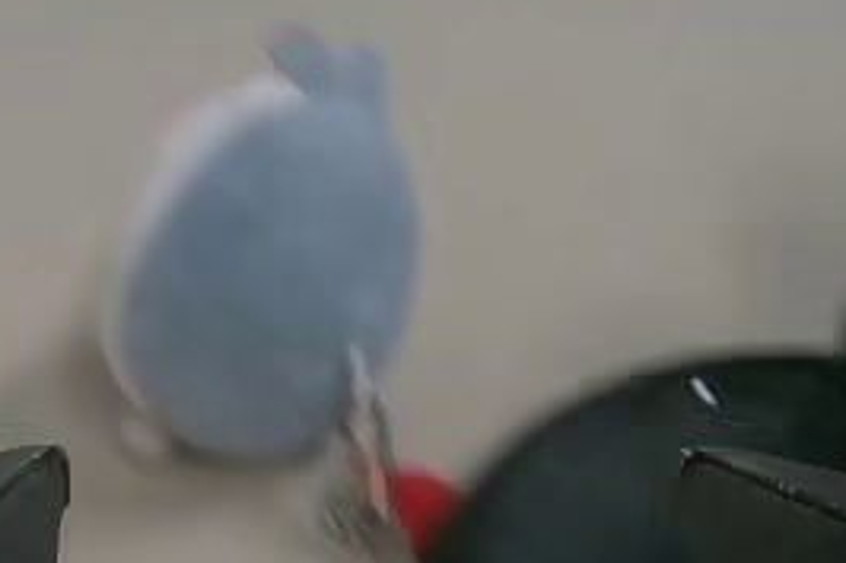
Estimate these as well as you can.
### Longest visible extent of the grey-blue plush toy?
Best guess, 0.097 m.

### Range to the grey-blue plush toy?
Depth: 0.271 m.

